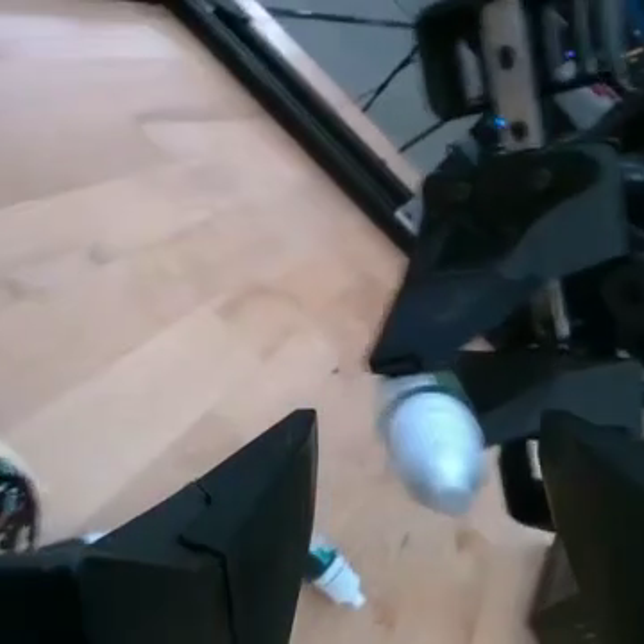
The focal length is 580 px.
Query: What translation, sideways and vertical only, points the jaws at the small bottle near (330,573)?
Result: 3.0 cm left and 13.7 cm down
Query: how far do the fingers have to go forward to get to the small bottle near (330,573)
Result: about 11.0 cm
